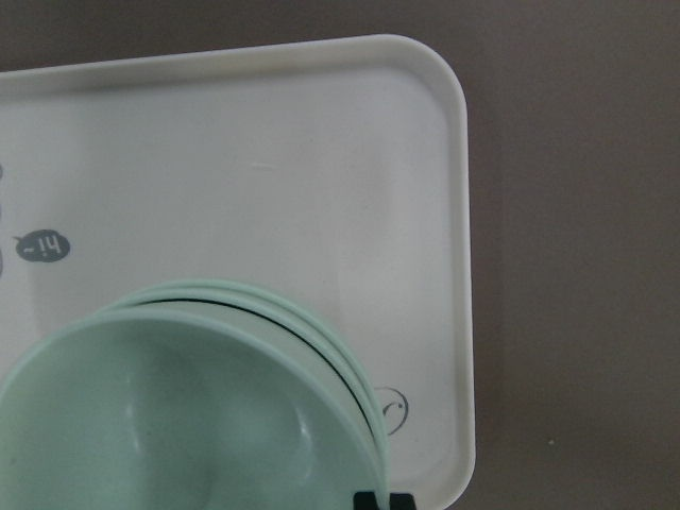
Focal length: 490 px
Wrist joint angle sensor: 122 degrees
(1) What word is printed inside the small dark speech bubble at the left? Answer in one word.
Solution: hi
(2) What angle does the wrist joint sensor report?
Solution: 122 degrees
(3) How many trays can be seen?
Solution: One tray
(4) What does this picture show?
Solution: A stack of pale green bowls sits on a white tray with rounded corners, on a plain brownish-grey surface.
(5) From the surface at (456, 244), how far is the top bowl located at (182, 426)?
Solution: 14.3 cm
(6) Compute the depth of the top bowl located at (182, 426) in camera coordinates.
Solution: 20.7 cm
